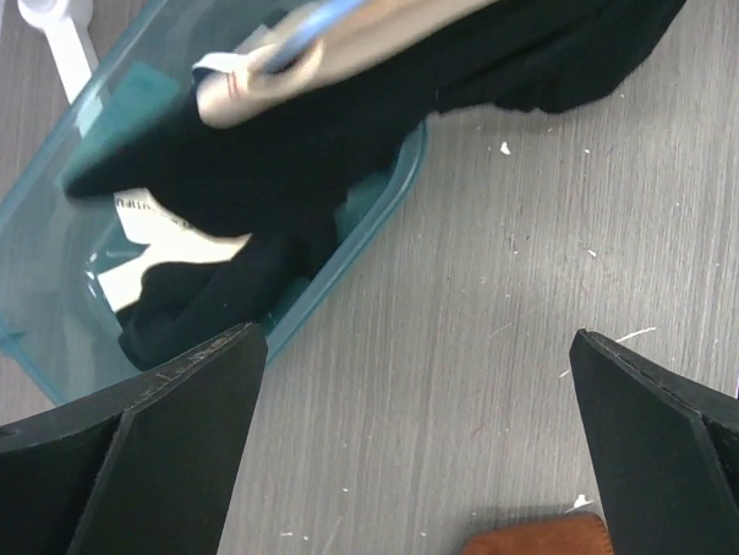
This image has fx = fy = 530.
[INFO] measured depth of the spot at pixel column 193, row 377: 10.9 cm
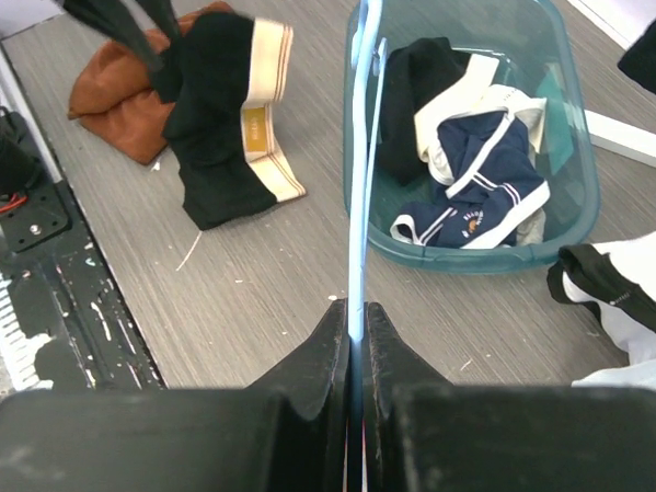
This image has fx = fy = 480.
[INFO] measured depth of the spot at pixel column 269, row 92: 49.6 cm
